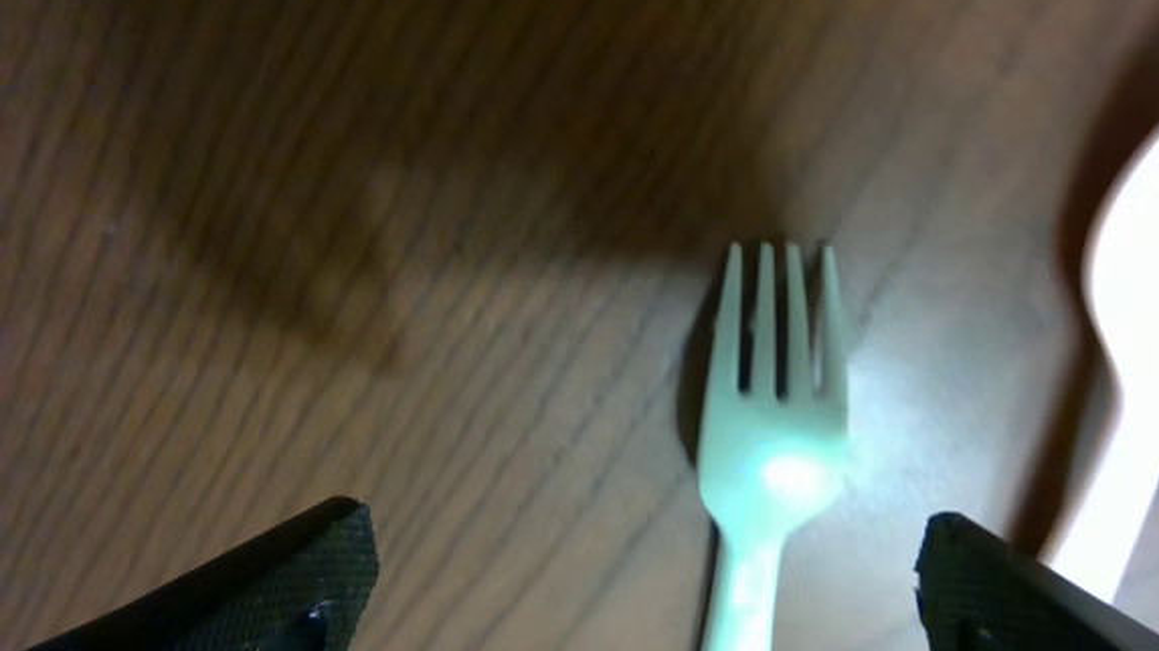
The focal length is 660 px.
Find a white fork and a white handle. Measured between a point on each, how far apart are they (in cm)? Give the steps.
White fork: at (775, 449), depth ~ 10.9 cm
White handle: at (743, 589), depth ~ 13.0 cm
Difference in the image plane ~ 3.2 cm
Depth difference = 13.0 - 10.9 = 2.1 cm
Straight-line distance = sqrt(difference in the image plane**2 + depth difference**2) = sqrt(3.2**2 + 2.1**2) = 3.8 cm
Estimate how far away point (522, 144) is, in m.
0.100
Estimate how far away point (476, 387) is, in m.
0.117
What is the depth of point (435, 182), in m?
0.102
